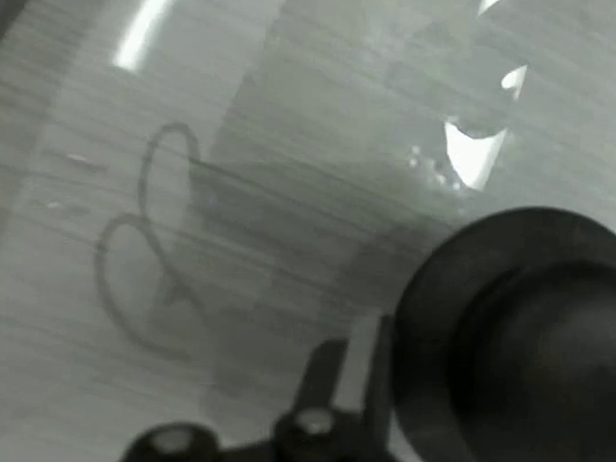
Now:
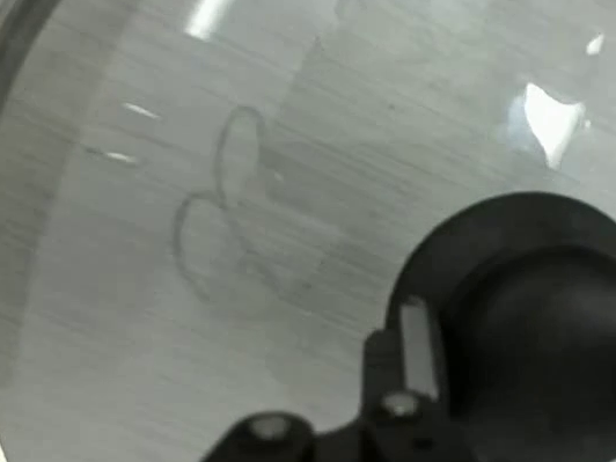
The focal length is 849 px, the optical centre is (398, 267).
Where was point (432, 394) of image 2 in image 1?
on the gripper
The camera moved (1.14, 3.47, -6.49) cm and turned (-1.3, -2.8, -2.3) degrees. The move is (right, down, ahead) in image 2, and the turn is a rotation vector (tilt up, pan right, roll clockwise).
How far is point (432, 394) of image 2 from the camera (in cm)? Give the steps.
In image 1: it moves with the camera, so can't triangulate
Depth ≈ 13.1 cm
